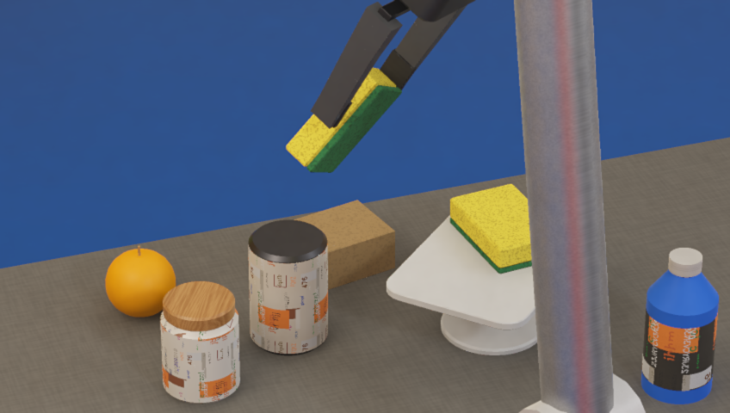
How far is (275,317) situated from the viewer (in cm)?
253.7

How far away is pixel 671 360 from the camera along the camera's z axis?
2.472 m

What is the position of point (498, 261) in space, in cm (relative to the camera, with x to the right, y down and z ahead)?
(12.5, 5.2, 252.7)

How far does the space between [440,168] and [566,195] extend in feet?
6.791

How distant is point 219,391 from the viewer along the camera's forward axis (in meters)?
2.484

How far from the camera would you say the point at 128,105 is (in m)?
4.293

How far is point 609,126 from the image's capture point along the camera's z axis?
13.913ft

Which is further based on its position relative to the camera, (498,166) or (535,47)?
(498,166)

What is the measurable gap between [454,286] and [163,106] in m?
1.836

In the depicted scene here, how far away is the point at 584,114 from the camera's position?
2.036 meters

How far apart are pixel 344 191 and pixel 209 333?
162.3 centimetres

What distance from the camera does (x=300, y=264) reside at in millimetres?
2507

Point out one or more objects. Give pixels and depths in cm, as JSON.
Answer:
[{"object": "box", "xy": [354, 243], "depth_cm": 265.2}, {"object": "jar", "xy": [200, 342], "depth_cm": 245.1}]

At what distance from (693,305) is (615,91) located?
6.278 ft

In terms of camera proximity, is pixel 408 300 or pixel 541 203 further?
pixel 408 300

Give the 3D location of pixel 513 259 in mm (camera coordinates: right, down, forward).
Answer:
(138, 49, 2531)

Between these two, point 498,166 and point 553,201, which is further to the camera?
point 498,166

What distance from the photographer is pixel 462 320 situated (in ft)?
8.531
